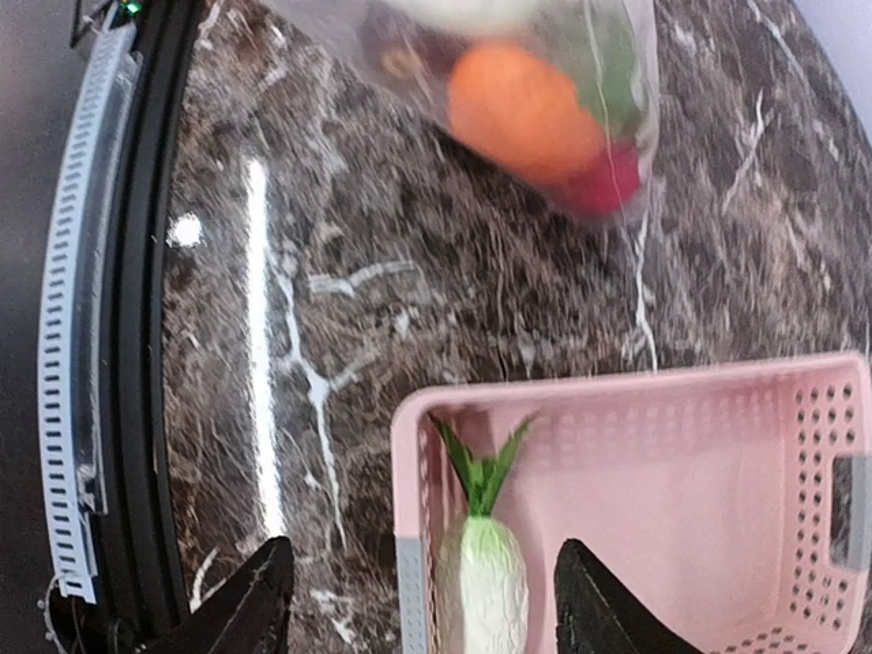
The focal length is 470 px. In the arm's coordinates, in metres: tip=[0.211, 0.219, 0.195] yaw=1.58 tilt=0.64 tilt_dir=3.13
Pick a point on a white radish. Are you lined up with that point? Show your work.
White radish: at (483, 596)
Where the gripper would land if lowered straight down: (422, 493)
Offset right in the image ≈ 0.031 m
Offset up in the image ≈ -0.063 m
Image right, in the arm's axes = (cos(yaw), sin(yaw)) = (cos(1.58), sin(1.58)) = (-0.009, 1.000)
Image up, in the arm's axes = (-sin(yaw), cos(yaw)) = (-1.000, -0.009)
Move = offset right × image right + offset up × image up = 0.031 × (-0.009, 1.000) + (-0.063) × (-1.000, -0.009) = (0.063, 0.032) m
Target = tip + move = (0.211, 0.219) + (0.063, 0.032) = (0.274, 0.251) m
Length of the move = √(0.063² + 0.032²) = 0.071 m
Lined up (within 0.02 m)? 0.071 ≥ 0.02, so no
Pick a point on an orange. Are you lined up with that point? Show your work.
Orange: at (515, 112)
Where the gripper would land if lowered straight down: (422, 493)
Offset right in the image ≈ 0.042 m
Offset up in the image ≈ 0.163 m
Image right, in the arm's axes = (cos(yaw), sin(yaw)) = (cos(1.58), sin(1.58)) = (-0.009, 1.000)
Image up, in the arm's axes = (-sin(yaw), cos(yaw)) = (-1.000, -0.009)
Move = offset right × image right + offset up × image up = 0.042 × (-0.009, 1.000) + 0.163 × (-1.000, -0.009) = (-0.163, 0.041) m
Target = tip + move = (0.211, 0.219) + (-0.163, 0.041) = (0.048, 0.260) m
Length of the move = √((-0.163)² + 0.041²) = 0.168 m
Lined up (within 0.02 m)? 0.168 ≥ 0.02, so no
